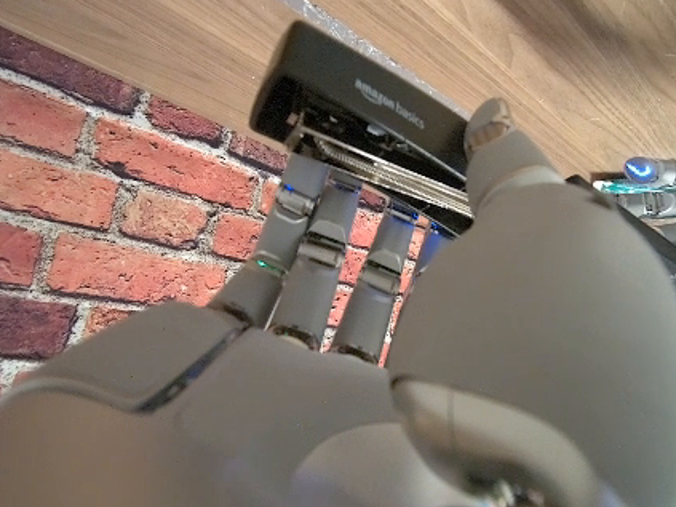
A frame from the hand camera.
Estimate depth: the point at (365,250).
A: 212.6 cm
B: 62.9 cm
C: 390.6 cm
D: 115.7 cm

B

whats closer to the camera the point at (72,178) or the point at (187,10)
A: the point at (72,178)
B: the point at (187,10)

B

Find the real distance, not the image one, between the point at (361,0) and the point at (72,178).
A: 37.1 cm
B: 81.5 cm
C: 16.9 cm

A

distance from camera to the point at (178,175)?
A: 89.5 cm
B: 50.6 cm

B

hey which is further back, the point at (80,256) or the point at (361,0)
A: the point at (80,256)
B: the point at (361,0)

A

From the camera, how far is the point at (8,378)?
A: 73.8 cm
B: 40.8 cm

B

